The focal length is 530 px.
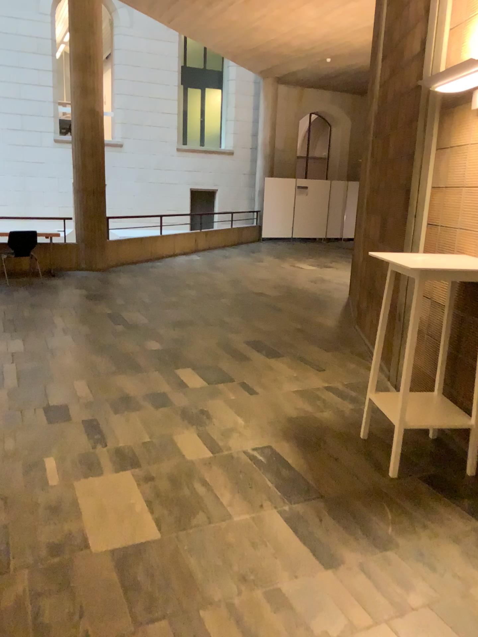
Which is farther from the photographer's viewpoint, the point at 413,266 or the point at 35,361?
the point at 35,361

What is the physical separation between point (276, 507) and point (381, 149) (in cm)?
337

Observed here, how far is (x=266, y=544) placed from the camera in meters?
2.32

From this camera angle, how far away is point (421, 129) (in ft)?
12.8

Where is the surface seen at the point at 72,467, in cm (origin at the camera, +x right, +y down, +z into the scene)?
(-90, 81, 285)

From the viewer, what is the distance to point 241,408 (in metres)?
3.78

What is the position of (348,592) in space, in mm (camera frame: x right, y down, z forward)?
(423, 1074, 2062)

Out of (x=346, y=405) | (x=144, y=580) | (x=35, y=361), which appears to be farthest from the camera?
(x=35, y=361)

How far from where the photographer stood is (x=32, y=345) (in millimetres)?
4902

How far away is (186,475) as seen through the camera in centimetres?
284

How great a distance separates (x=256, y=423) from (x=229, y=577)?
1475 millimetres

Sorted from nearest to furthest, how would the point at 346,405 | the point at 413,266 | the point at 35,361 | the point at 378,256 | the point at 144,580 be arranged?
the point at 144,580
the point at 413,266
the point at 378,256
the point at 346,405
the point at 35,361

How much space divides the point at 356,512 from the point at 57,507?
1.43 meters

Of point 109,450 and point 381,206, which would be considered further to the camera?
point 381,206

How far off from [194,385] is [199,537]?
1.88m

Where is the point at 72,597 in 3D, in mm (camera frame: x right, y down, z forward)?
(-624, 1044, 1969)

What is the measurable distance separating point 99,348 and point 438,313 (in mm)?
2998

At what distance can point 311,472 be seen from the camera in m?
2.92

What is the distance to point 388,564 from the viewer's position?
2223 millimetres

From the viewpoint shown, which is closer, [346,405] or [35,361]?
[346,405]

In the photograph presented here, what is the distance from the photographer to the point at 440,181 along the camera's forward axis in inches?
140

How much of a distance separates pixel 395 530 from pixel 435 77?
2.87 meters

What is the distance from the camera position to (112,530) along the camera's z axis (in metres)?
2.36
